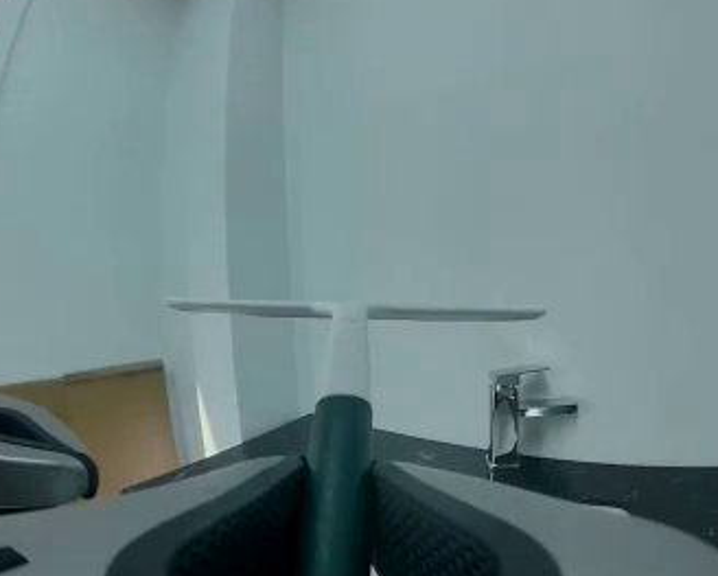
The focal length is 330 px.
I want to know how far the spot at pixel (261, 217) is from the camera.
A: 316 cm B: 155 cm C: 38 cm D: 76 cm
D

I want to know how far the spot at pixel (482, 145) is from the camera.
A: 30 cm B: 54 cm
B

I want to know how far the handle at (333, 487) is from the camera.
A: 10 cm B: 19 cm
A

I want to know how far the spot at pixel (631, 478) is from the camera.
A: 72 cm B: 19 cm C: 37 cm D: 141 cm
C

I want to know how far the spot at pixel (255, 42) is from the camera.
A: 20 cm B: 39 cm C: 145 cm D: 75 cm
D

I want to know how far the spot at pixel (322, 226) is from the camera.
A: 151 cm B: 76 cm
B

